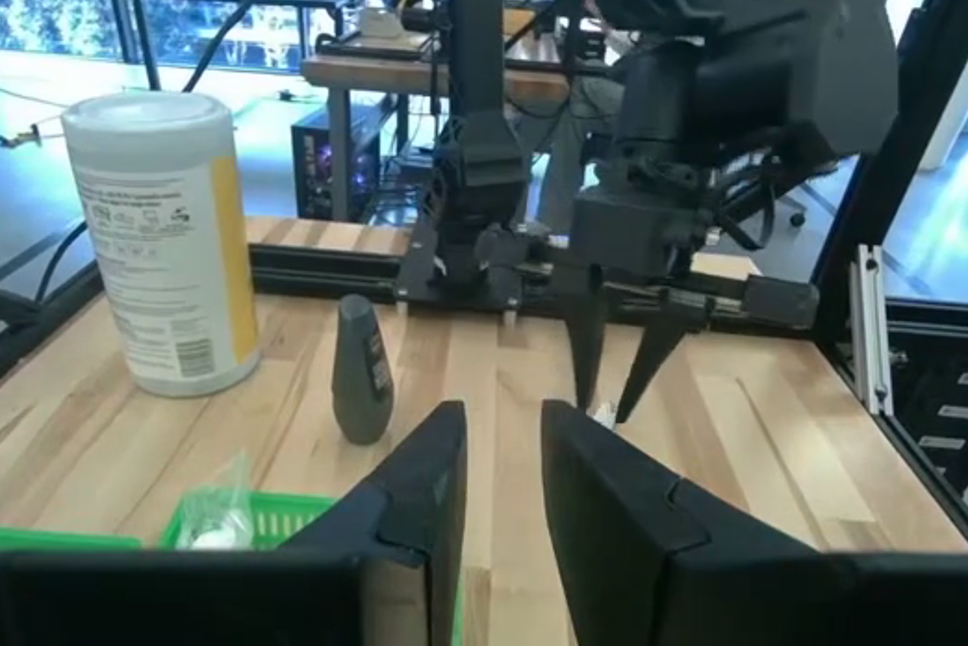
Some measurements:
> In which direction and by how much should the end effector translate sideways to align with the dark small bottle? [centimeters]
Left 7 centimeters.
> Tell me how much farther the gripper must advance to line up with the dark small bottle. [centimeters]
28 centimeters.
